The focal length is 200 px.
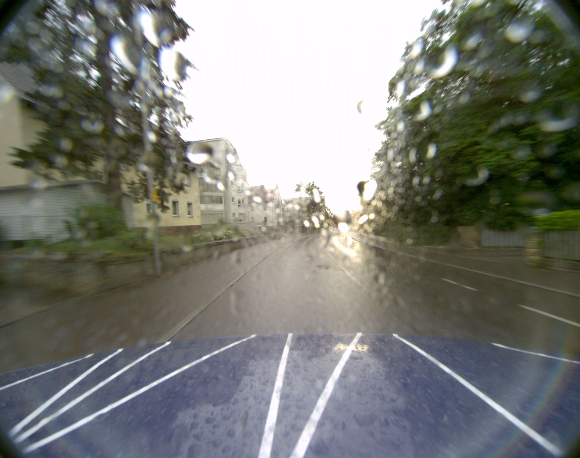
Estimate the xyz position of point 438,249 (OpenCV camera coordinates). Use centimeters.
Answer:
(894, 107, 1241)

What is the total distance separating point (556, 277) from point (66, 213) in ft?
48.8

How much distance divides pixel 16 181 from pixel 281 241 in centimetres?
1980

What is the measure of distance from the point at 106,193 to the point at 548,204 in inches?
802

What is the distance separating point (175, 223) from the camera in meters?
17.3

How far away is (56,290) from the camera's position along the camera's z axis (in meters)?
4.58

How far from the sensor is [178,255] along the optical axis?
7.71 meters

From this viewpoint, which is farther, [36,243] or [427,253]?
[427,253]

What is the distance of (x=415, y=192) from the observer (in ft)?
47.8

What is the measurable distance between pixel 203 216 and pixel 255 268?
2469 cm

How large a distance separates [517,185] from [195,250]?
17400 millimetres

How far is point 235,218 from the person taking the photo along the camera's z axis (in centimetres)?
3568

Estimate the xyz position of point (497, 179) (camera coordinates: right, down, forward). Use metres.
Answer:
(11.85, -2.97, 11.71)

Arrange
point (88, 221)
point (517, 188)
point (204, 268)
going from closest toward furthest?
point (88, 221) → point (204, 268) → point (517, 188)

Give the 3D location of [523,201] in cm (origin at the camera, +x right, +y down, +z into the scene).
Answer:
(1147, -148, 1003)

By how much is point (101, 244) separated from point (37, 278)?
1.51m

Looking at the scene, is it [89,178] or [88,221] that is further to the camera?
[89,178]

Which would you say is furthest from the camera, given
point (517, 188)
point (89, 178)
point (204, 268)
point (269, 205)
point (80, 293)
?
point (269, 205)

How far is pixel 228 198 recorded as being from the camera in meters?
33.5

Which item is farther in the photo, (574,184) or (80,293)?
(574,184)

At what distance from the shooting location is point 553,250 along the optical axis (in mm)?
5940

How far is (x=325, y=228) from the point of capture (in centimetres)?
7284

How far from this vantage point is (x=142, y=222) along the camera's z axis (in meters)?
14.2
